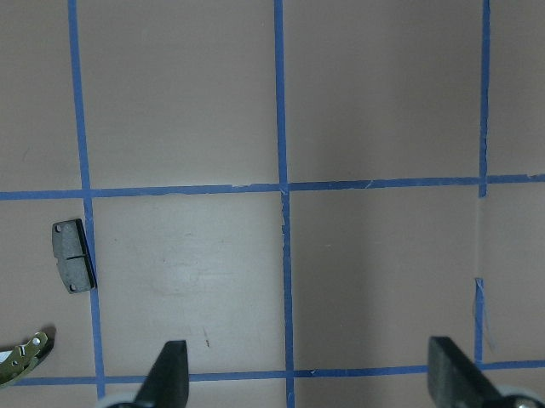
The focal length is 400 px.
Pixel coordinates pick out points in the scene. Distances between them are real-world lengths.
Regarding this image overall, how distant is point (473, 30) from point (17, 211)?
0.58 meters

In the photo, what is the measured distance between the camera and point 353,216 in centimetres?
48.8

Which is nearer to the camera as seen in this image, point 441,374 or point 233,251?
point 441,374

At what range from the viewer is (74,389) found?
51.9 cm

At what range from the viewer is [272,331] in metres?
0.51

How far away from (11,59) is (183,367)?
0.47m

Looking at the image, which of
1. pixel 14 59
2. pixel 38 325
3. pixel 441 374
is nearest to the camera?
pixel 441 374

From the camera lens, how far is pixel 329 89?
463 mm

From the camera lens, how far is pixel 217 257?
0.49 metres

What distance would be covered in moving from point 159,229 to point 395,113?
1.034ft

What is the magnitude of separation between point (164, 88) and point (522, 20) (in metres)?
0.42

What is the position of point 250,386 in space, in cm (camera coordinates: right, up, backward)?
(-3.8, -23.9, -52.3)

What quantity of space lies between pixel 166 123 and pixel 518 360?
0.54m

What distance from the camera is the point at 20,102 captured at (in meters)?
0.46

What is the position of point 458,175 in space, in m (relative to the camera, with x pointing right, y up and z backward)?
(0.217, 0.036, -0.483)

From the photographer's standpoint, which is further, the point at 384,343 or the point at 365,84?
the point at 384,343

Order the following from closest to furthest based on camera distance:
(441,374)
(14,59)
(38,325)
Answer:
(441,374) → (14,59) → (38,325)

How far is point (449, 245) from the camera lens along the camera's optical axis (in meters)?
0.50

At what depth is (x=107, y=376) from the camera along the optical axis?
515mm

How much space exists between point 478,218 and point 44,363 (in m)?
0.58

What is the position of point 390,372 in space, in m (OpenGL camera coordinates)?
(0.146, -0.221, -0.522)

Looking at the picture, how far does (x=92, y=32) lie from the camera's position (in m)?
0.45

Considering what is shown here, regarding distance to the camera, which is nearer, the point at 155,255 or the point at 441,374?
the point at 441,374
